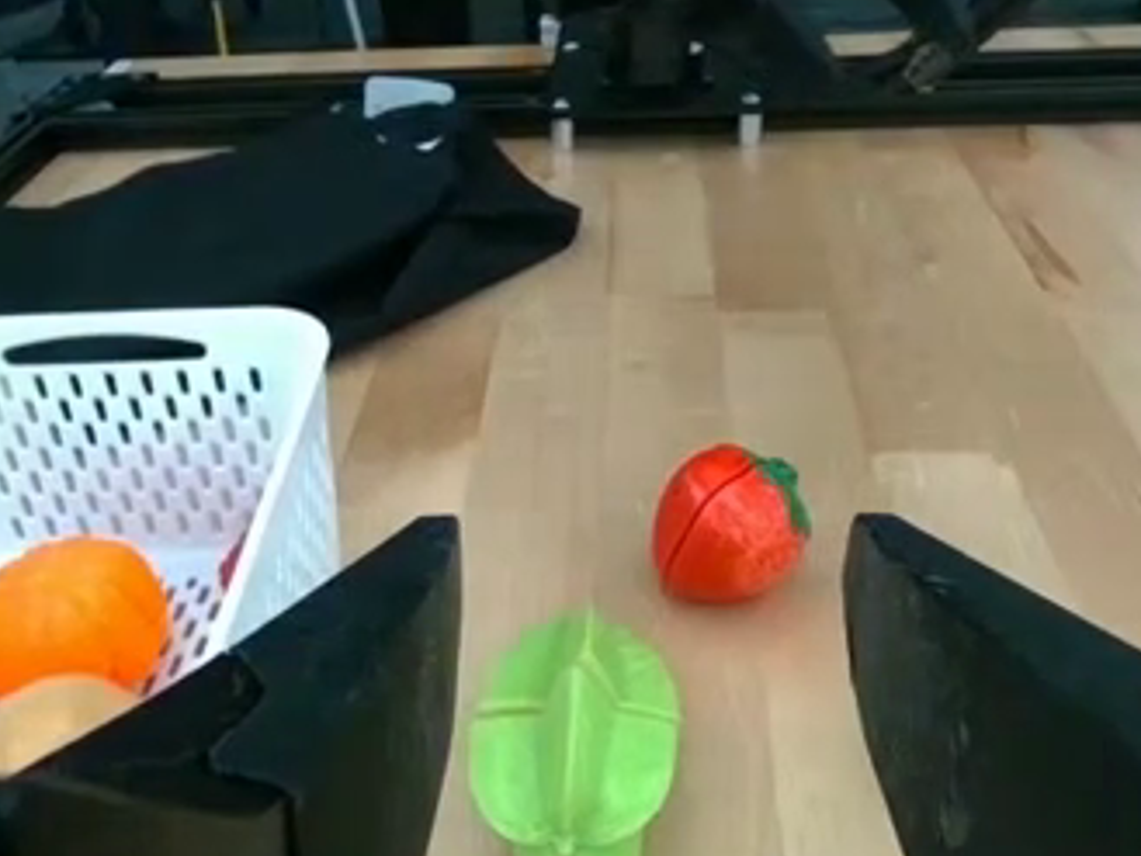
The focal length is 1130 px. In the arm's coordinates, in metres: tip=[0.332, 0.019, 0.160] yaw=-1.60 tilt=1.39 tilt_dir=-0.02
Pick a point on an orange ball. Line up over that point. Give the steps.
Orange ball: pixel (67, 618)
Where the gripper would land: below the picture
Offset right in the picture ≈ -0.146 m
Offset up in the picture ≈ 0.135 m
Picture right, in the arm's axes = (cos(yaw), sin(yaw)) = (cos(-1.60), sin(-1.60)) = (-0.029, -1.000)
Picture up, in the arm's axes = (-sin(yaw), cos(yaw)) = (1.000, -0.029)
Move = offset right × picture right + offset up × picture up = -0.146 × (-0.029, -1.000) + 0.135 × (1.000, -0.029) = (0.139, 0.142) m
Target = tip + move = (0.332, 0.019) + (0.139, 0.142) = (0.471, 0.161) m
Length of the move = √(0.139² + 0.142²) = 0.199 m
Lined up already (within 0.02 m)? 0.199 ≥ 0.02, so no
